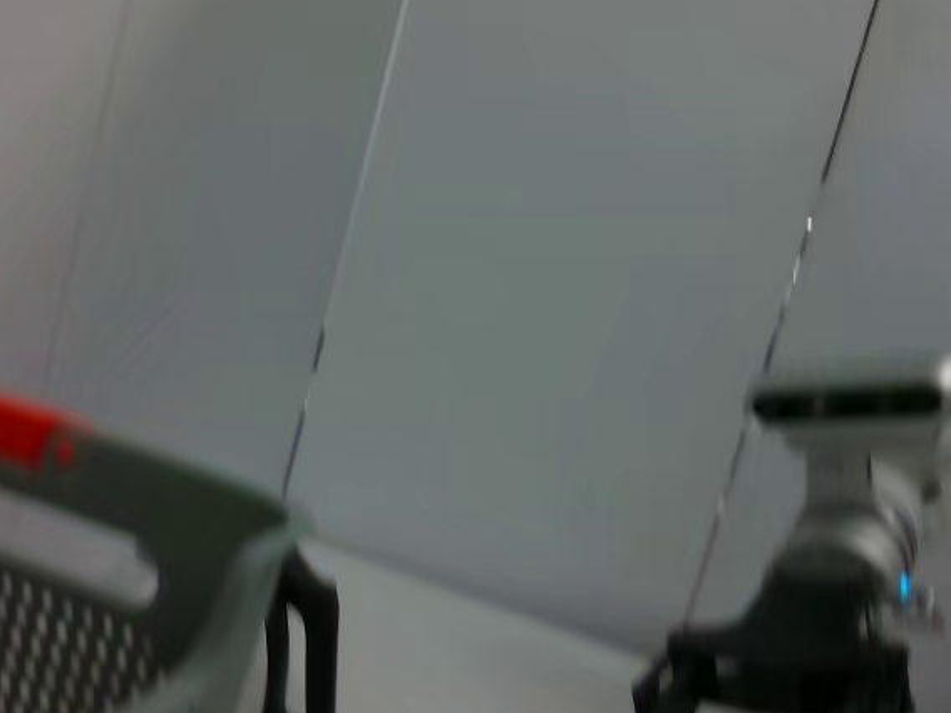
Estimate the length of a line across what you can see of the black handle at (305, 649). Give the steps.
Actual span ~ 3.9 cm
Edge pixels: (269, 648), (337, 650)
Span in the image = sqrt((337 - 269)**2 + (650 - 648)**2) = 68 px
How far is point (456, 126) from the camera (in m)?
0.908
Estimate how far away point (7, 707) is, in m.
0.419
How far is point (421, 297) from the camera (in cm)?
93.0
